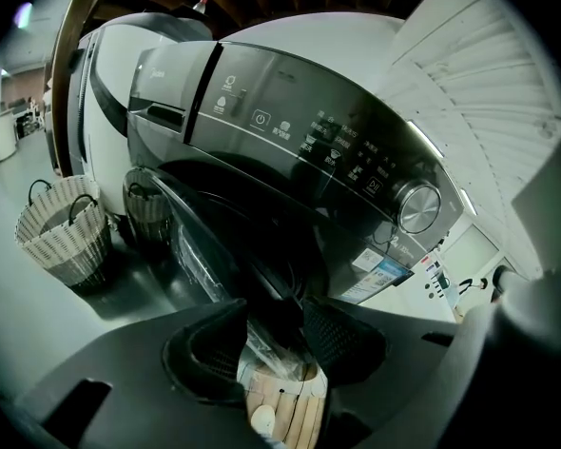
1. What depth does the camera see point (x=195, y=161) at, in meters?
0.164 meters
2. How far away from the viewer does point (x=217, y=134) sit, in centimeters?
14.2 centimeters
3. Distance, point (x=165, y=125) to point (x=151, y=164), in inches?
3.1 inches
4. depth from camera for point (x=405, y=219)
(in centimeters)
13.2 centimeters
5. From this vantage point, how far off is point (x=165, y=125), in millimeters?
143 millimeters
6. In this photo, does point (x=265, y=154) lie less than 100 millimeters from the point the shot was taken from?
no
